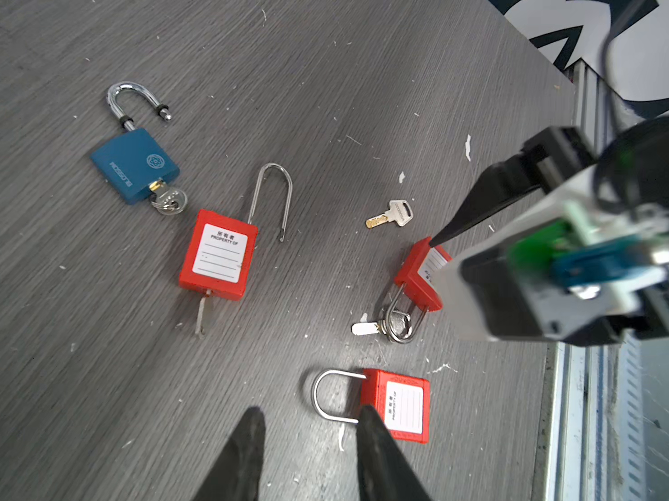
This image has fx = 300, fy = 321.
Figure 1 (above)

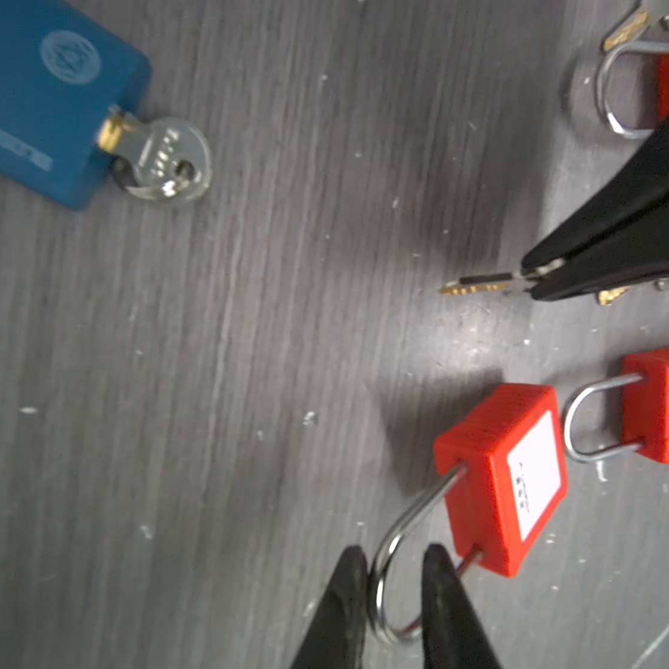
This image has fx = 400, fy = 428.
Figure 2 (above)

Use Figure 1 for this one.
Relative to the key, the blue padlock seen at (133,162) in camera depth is closer.
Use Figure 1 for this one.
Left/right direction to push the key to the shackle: left.
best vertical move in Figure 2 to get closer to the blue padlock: up
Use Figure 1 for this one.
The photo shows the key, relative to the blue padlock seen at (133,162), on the right.
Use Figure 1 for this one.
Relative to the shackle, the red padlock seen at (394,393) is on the right in the image.
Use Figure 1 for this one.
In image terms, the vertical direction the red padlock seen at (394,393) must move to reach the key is up.
